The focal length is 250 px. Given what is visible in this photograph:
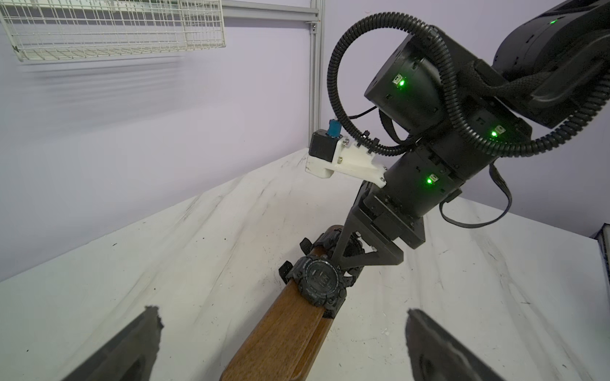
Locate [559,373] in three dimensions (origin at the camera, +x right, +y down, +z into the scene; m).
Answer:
(0.286, 0.194, 0.309)

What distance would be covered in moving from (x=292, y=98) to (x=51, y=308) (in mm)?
718

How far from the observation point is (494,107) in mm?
202

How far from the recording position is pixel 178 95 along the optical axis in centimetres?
52.2

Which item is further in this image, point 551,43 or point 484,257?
point 484,257

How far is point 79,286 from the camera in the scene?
1.222 feet

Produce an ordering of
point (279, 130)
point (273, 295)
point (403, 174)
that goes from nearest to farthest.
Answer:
point (403, 174), point (273, 295), point (279, 130)

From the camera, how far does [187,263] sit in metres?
0.422

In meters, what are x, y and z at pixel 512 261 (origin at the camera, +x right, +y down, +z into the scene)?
(0.351, 0.112, 0.454)

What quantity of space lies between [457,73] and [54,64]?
1.843 feet

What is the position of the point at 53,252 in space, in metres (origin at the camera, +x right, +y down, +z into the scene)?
(-0.480, 0.111, 0.434)

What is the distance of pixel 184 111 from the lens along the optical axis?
0.544m

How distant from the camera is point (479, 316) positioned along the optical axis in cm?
36.3

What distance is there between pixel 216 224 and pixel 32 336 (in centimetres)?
29.6

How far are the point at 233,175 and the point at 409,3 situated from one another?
1.983 feet

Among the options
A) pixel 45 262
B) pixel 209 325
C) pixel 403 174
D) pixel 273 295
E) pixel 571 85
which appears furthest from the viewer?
pixel 45 262

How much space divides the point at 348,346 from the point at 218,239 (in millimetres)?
288

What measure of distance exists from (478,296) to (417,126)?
0.997 ft

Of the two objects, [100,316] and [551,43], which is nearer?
[551,43]

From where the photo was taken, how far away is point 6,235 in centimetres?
37.9

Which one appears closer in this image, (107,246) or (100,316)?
(100,316)

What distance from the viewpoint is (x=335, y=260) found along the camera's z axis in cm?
29.9

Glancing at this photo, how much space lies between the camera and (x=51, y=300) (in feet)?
1.146
